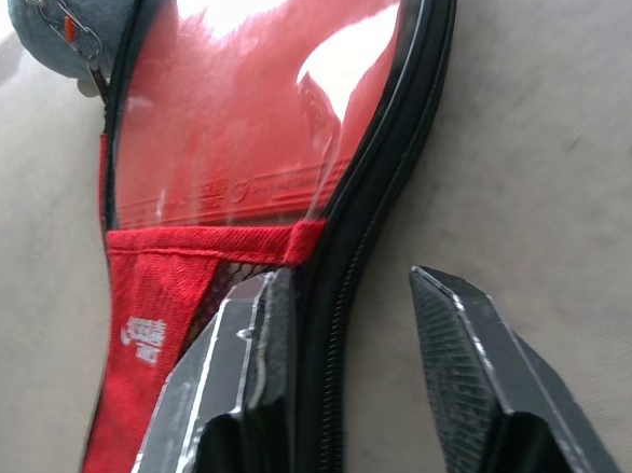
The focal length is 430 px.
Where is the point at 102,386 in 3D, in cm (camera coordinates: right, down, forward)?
(-7.9, 5.6, 15.4)

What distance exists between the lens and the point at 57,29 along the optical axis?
0.195 m

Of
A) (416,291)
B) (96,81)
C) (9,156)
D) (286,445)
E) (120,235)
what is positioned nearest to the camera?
(286,445)

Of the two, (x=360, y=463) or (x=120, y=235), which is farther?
(x=120, y=235)

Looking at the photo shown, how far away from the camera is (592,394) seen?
0.088 meters

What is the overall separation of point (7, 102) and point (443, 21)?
35.6cm

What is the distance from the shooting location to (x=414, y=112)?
4.18 inches

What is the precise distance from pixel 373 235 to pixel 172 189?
0.262 feet

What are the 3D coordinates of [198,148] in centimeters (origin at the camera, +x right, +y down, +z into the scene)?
(-4.1, -3.1, 14.7)

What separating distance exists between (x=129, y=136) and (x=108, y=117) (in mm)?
20

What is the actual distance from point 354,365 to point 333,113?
6.7cm

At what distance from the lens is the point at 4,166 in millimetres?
308

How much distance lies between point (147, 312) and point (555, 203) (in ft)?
0.398

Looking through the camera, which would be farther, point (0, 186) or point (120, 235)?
point (0, 186)

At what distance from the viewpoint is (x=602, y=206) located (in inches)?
3.63

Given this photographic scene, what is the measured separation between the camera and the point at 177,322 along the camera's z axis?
126mm

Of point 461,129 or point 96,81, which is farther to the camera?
point 96,81

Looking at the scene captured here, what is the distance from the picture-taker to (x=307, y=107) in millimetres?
119

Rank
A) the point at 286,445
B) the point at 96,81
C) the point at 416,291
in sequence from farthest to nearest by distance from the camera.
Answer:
the point at 96,81 → the point at 416,291 → the point at 286,445

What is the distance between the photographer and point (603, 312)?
8.9cm

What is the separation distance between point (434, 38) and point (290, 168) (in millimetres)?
49

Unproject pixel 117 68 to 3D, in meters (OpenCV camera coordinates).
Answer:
(-0.096, -0.081, 0.201)

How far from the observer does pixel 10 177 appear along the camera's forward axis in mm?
299
